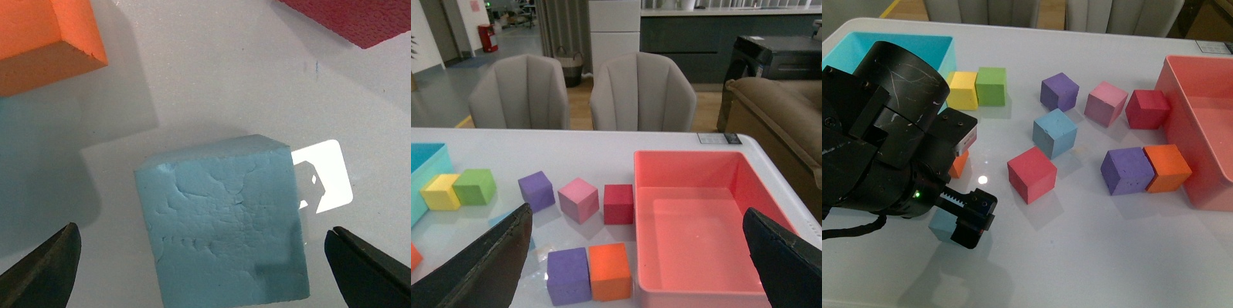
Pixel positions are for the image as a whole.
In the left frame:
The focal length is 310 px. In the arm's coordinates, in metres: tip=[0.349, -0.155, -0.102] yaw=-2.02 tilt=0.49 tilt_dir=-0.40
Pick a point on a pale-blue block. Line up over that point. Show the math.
Pale-blue block: at (222, 227)
Going straight down, the gripper lands at: (197, 229)
Error right in the picture ≈ 0.009 m
Error up in the picture ≈ 0.001 m
Picture right, in the arm's axes = (cos(yaw), sin(yaw)) = (cos(-2.02), sin(-2.02)) = (-0.434, -0.901)
Picture up, in the arm's axes = (-sin(yaw), cos(yaw)) = (0.901, -0.434)
Move = error right * picture right + error up * picture up = 0.009 * (-0.434, -0.901) + 0.001 * (0.901, -0.434) = (-0.003, -0.009) m
Target = tip + move = (0.349, -0.155) + (-0.003, -0.009) = (0.346, -0.164) m
Length of the move = sqrt((-0.003)^2 + (-0.009)^2) = 0.009 m
Lined up before the move (within 0.02 m)? 0.009 < 0.02, so yes
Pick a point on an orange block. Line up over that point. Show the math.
Orange block: at (2, 27)
Going straight down, the gripper lands at: (197, 229)
Error right in the picture ≈ -0.071 m
Error up in the picture ≈ 0.071 m
Picture right, in the arm's axes = (cos(yaw), sin(yaw)) = (cos(-2.02), sin(-2.02)) = (-0.434, -0.901)
Picture up, in the arm's axes = (-sin(yaw), cos(yaw)) = (0.901, -0.434)
Move = error right * picture right + error up * picture up = -0.071 * (-0.434, -0.901) + 0.071 * (0.901, -0.434) = (0.095, 0.033) m
Target = tip + move = (0.349, -0.155) + (0.095, 0.033) = (0.444, -0.122) m
Length of the move = sqrt(0.095^2 + 0.033^2) = 0.101 m
Lined up before the move (within 0.02 m)? 0.101 >= 0.02, so no
